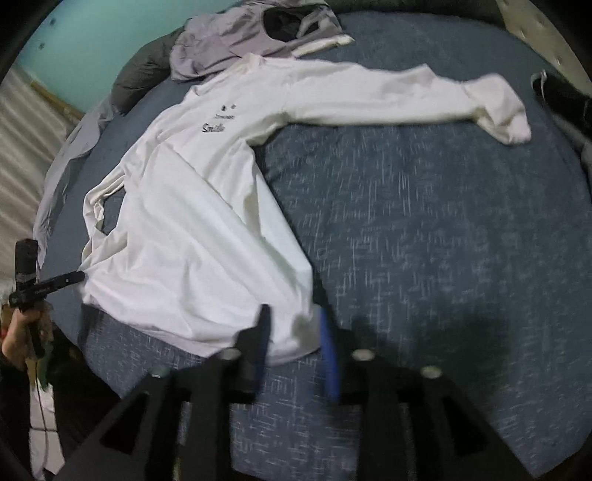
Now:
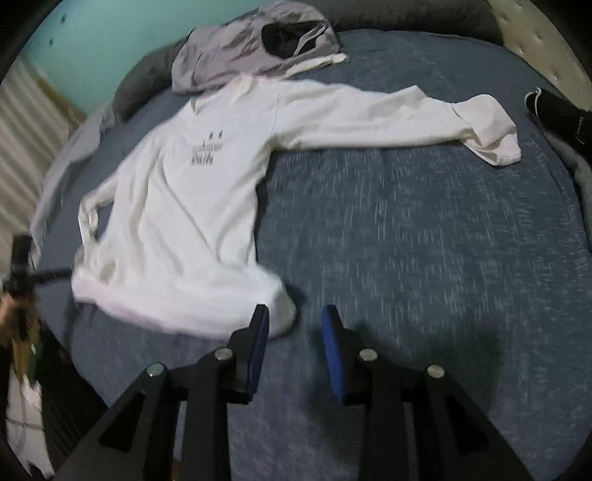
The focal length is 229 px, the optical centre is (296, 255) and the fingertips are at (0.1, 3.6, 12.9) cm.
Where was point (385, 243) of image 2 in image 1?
[412, 215]
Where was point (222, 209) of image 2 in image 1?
[240, 185]
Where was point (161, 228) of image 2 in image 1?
[176, 208]
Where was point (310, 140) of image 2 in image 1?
[326, 116]
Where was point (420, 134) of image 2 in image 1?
[434, 111]
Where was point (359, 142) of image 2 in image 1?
[375, 118]
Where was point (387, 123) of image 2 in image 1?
[401, 100]
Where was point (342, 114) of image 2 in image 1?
[356, 90]
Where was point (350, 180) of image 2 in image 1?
[370, 155]
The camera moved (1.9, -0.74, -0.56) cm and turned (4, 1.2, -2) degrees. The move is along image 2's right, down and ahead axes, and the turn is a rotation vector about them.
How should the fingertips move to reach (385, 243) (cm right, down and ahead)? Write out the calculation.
Same point in image 1: (412, 215)
Lens distortion: too large to triangulate
Estimated depth ≈ 18.2 cm
Right of the camera ≈ 7.5 cm
Down from the camera ≈ -1.0 cm
Offset = (right, down, depth) − fingertips = (7.5, -1.0, 18.2) − (0.1, 3.6, 12.9) = (7.4, -4.6, 5.3) cm
Between the fingers? no
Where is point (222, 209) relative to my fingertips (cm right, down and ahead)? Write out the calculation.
Same point in image 1: (240, 185)
Lens distortion: small
With the camera's turn undone = (240, 185) rotated by (-4, -1.2, 2) degrees = (238, 200)
Parallax in x = 238 − 222 = 16 px
Pixels from centre = 238 − 296 = -58 px
Depth = (focal length × move right − pixels from centre × move ahead) ÷ parallax = (229 × 1.9 − (-58) × (-0.56)) ÷ 16 = (435.1 − 32.48) ÷ 16 = 402.62 ÷ 16 = 25.2 cm
Right of the camera ≈ -8.5 cm
Down from the camera ≈ -5.4 cm
Offset = (right, down, depth) − fingertips = (-8.5, -5.4, 25.2) − (0.1, 3.6, 12.9) = (-8.6, -9.0, 12.3) cm
Between the fingers? no
